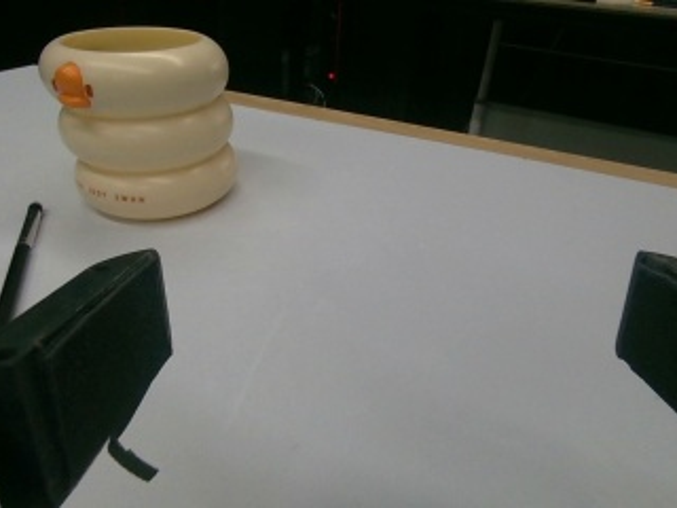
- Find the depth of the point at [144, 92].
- Approx. 243mm.
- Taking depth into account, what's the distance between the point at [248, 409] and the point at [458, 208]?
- Approx. 205mm.
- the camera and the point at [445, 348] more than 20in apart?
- Nope.
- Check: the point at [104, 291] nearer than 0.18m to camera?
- Yep.
